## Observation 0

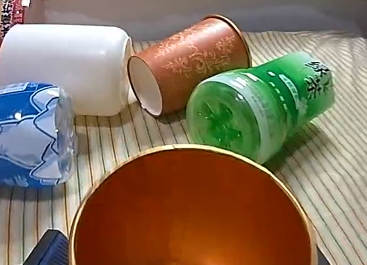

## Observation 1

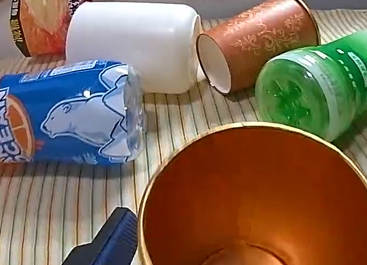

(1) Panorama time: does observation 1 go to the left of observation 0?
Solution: yes
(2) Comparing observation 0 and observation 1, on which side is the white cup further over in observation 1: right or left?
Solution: right
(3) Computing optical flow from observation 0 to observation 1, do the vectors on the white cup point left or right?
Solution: right
